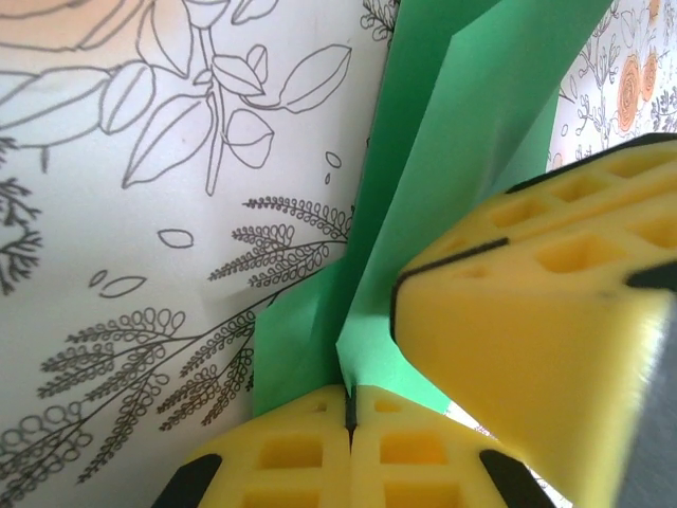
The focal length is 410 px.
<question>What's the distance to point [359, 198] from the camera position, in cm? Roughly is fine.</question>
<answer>9 centimeters.</answer>
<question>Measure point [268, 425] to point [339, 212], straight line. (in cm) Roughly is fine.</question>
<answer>Looks like 4 centimeters.</answer>
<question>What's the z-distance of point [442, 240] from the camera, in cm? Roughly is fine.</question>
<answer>It's roughly 8 centimeters from the lens.</answer>
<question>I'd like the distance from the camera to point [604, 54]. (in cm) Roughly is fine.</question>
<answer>Looks like 18 centimeters.</answer>
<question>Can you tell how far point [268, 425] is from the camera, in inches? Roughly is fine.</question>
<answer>Point [268, 425] sits about 3 inches away.</answer>
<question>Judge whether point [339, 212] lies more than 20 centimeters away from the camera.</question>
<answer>No.</answer>
